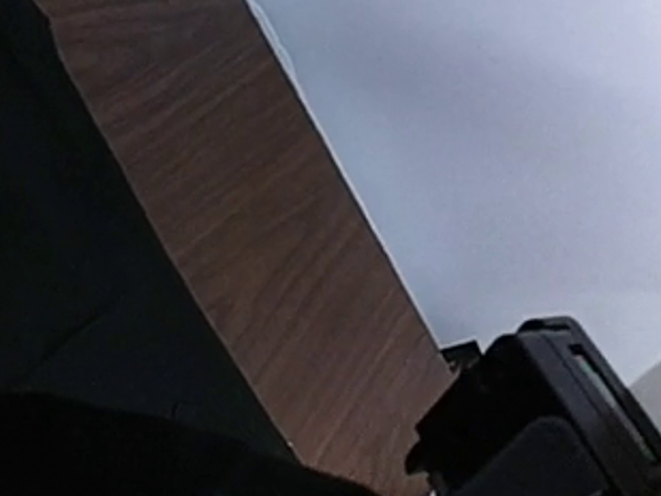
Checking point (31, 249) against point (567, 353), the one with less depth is point (567, 353).
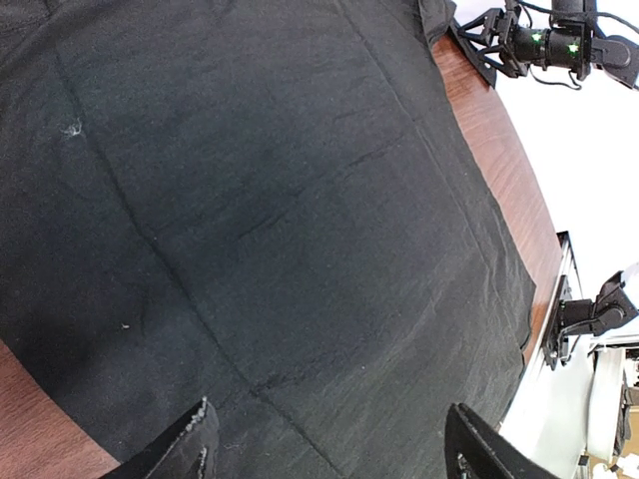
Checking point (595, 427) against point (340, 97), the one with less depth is point (340, 97).
